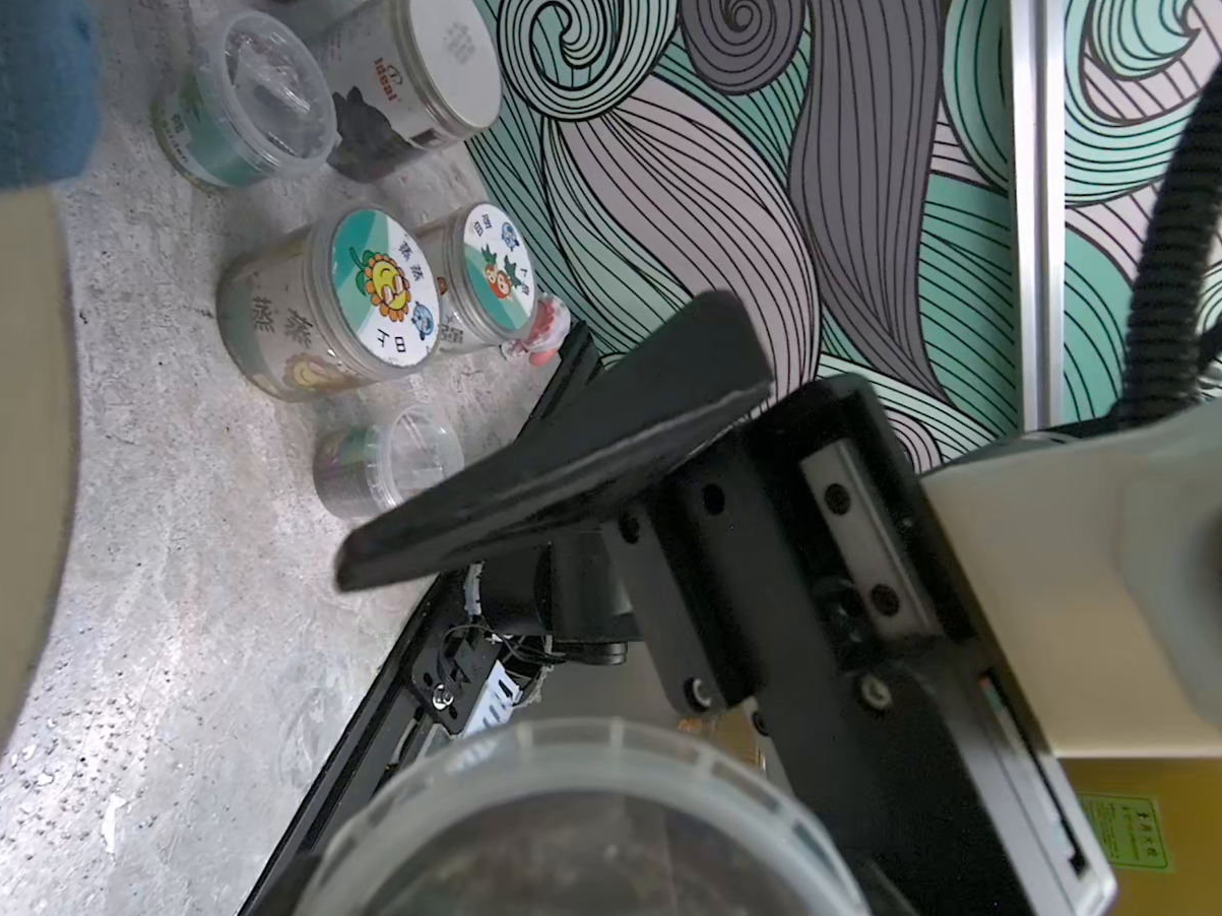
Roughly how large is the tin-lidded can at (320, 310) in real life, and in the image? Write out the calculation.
True size ≈ 11.2 cm
Edge pixels: (225, 344), (431, 272)
Apparent size = √((431 - 225)² + (344 - 272)²) = 218 px
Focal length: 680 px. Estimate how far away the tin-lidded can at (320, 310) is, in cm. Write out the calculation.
Depth = focal length · true size / apparent size = 680 · 11.2 / 218 = 34.9 cm
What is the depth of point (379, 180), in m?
0.461
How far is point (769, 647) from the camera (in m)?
0.148
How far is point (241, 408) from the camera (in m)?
0.366
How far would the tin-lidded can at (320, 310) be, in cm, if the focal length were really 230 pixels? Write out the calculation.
Depth = focal length · true size / apparent size = 230 · 11.2 / 218 = 11.8 cm
